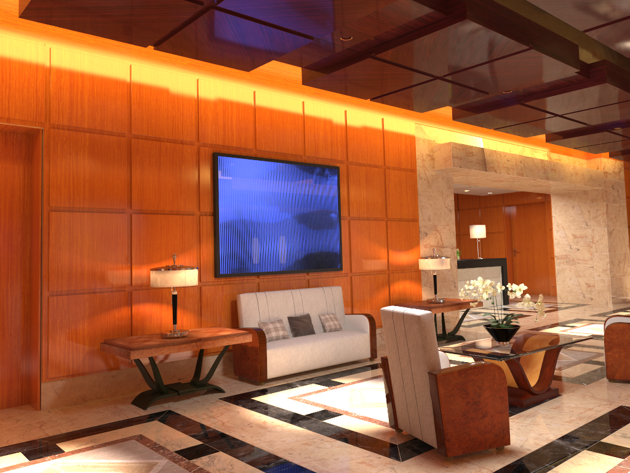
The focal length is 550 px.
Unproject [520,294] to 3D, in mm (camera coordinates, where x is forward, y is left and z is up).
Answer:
(4821, -1815, -702)

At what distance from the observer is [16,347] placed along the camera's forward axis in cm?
524

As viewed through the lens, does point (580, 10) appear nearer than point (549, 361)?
Yes

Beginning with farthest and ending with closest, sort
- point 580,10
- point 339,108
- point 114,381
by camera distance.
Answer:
point 339,108 → point 114,381 → point 580,10

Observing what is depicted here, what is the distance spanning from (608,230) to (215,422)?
38.2 ft

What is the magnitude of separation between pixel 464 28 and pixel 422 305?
4.10 metres

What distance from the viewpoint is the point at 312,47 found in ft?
17.5

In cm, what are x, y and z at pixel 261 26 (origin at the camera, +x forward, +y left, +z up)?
(457, 45, 158)

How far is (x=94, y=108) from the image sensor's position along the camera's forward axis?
217 inches

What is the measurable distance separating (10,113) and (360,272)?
15.8ft

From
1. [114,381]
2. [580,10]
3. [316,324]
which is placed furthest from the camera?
[316,324]

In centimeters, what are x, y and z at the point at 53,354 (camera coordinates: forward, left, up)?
(510, 245, -131)

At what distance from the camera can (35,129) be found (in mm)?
5240

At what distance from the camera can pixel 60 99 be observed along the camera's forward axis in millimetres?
5313

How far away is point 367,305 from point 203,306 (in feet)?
8.77

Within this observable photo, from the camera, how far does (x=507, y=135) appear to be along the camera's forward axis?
35.8ft

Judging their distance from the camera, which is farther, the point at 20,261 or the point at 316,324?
the point at 316,324

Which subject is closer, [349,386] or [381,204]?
[349,386]

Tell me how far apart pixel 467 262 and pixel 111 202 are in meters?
8.82

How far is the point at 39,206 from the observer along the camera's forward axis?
5163 mm

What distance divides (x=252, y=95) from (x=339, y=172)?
169 centimetres

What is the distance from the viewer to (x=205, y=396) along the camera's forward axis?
538cm

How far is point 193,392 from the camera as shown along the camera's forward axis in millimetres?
5247
